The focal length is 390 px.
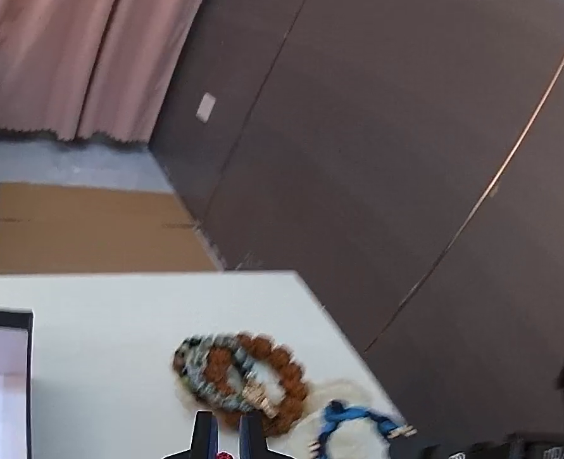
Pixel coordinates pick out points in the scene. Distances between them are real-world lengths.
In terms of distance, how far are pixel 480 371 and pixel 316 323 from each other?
39.3cm

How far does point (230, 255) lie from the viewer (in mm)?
1173

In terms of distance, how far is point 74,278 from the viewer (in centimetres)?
28.7

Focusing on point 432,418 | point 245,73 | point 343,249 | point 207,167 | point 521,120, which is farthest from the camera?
point 207,167

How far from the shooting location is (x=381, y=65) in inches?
31.91

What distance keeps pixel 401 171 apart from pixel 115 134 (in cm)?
128.3

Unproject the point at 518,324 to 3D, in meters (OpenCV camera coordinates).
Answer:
(0.395, 0.128, 0.546)

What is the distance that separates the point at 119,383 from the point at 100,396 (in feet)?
0.06

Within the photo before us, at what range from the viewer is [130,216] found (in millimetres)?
1218

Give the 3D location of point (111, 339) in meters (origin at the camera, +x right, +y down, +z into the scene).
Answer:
(-0.123, 0.076, 0.253)

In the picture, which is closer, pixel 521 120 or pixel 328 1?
pixel 521 120

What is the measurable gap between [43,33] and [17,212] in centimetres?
72.0

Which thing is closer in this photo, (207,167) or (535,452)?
(535,452)

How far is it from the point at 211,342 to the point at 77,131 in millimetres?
1529

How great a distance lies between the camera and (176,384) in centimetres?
24.8

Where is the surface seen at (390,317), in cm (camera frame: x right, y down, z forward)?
(21.7, 16.4, 73.9)

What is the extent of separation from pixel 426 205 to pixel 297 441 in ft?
1.85

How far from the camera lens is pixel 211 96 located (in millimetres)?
1345

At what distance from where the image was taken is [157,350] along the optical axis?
26.7 cm

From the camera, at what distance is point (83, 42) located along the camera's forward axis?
4.008 ft

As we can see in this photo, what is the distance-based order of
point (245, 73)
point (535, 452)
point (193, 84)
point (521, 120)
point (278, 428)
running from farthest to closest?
1. point (193, 84)
2. point (245, 73)
3. point (521, 120)
4. point (278, 428)
5. point (535, 452)

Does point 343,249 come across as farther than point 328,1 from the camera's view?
No

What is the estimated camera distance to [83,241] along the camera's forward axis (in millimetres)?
1012
